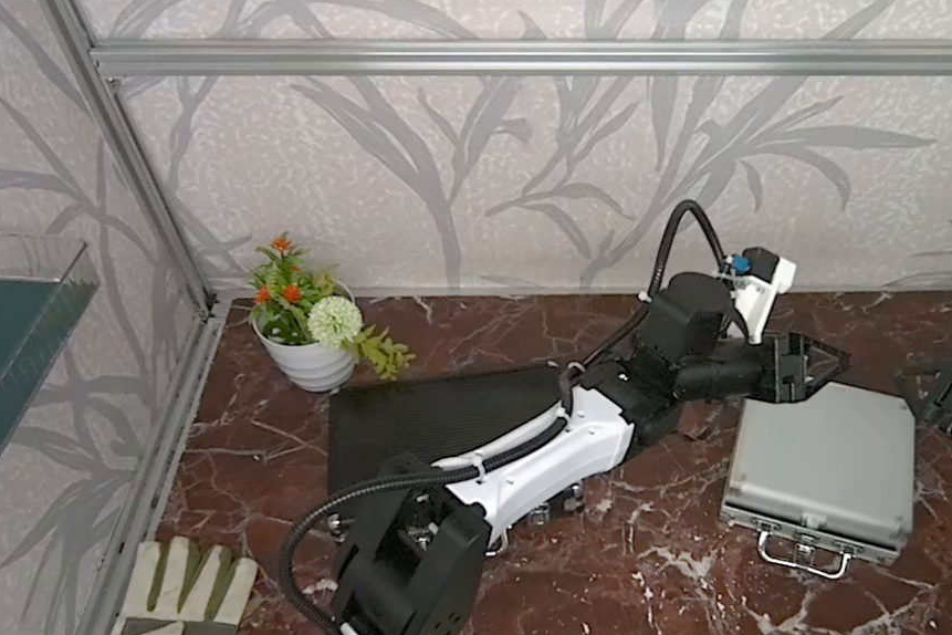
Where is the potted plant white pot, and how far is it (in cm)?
(310, 323), 99.4 cm
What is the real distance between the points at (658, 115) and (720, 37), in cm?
12.2
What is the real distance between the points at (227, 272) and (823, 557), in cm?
93.5
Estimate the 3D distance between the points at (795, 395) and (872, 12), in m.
0.496
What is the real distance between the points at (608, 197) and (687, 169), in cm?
11.4
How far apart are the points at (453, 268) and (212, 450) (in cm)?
42.9
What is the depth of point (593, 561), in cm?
95.6
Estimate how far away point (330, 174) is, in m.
1.108
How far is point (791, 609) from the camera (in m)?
0.922
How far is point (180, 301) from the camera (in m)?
1.234
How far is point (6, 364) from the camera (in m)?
0.666
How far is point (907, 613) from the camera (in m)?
0.921
